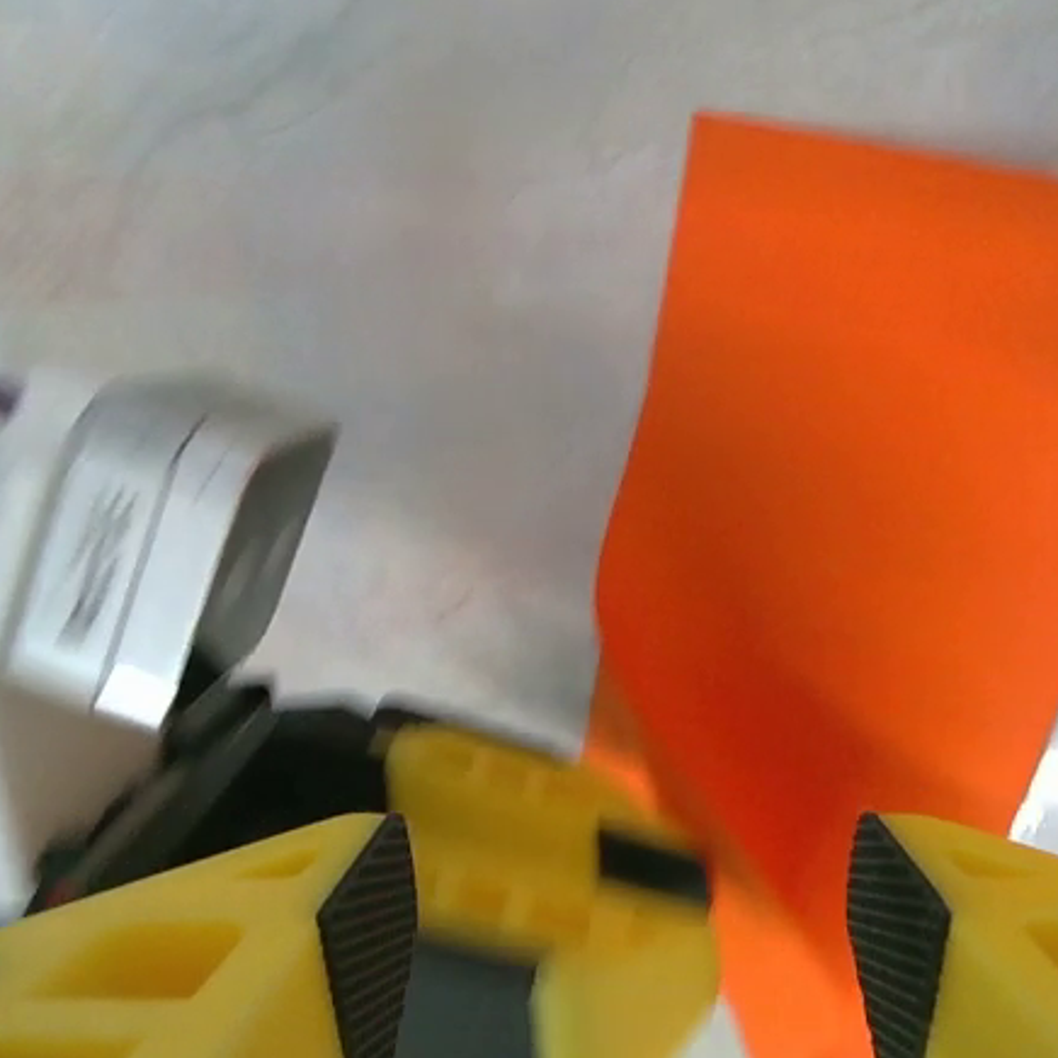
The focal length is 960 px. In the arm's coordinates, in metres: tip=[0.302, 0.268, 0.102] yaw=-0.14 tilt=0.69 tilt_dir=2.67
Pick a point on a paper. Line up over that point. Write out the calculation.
Paper: pixel (920, 476)
Where the gripper would land: (966, 597)
Gap right in the image ≈ -0.009 m
Gap up in the image ≈ 0.020 m
Image right, in the arm's axes = (cos(yaw), sin(yaw)) = (cos(-0.14), sin(-0.14)) = (0.990, -0.140)
Image up, in the arm's axes = (-sin(yaw), cos(yaw)) = (0.140, 0.990)
Move = gap right × image right + gap up × image up = -0.009 × (0.990, -0.140) + 0.020 × (0.140, 0.990) = (-0.006, 0.021) m
Target = tip + move = (0.302, 0.268) + (-0.006, 0.021) = (0.296, 0.289) m
Length of the move = √((-0.006)² + 0.021²) = 0.022 m
Already lined up (within 0.02 m)? 0.022 ≥ 0.02, so no
